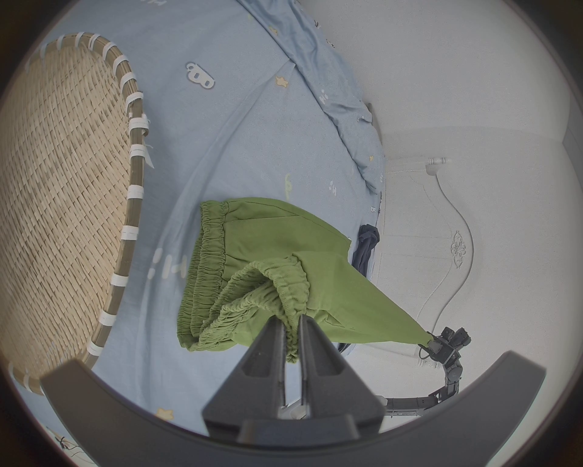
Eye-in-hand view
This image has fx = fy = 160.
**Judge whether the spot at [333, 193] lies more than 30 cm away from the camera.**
yes

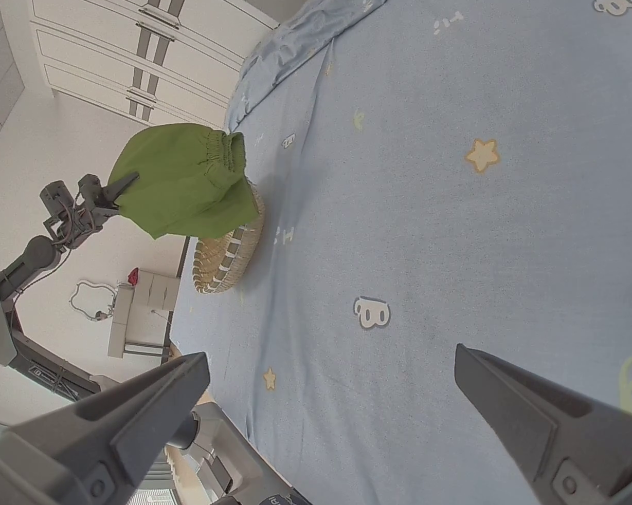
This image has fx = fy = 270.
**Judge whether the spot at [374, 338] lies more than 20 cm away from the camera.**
yes

